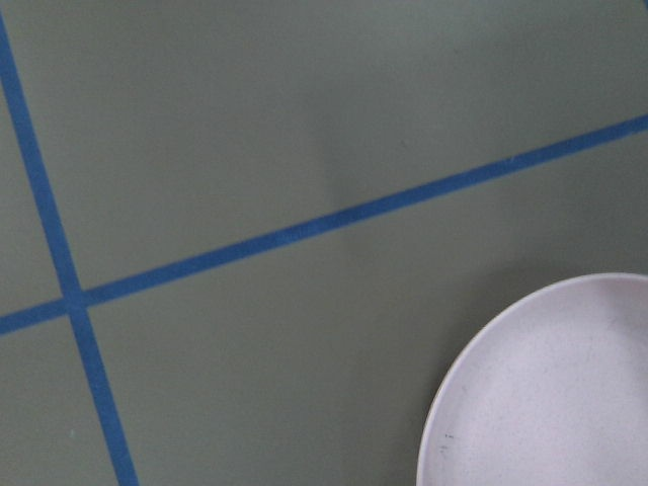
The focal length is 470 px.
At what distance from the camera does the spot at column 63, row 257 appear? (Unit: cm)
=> Its depth is about 23.3 centimeters.
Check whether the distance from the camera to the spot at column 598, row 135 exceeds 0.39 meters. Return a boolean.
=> False
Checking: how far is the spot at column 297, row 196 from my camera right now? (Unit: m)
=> It's roughly 0.246 meters from the lens.
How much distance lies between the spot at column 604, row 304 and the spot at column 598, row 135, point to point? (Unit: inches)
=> I'd say 3.7 inches.
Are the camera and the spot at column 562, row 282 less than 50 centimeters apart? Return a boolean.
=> True
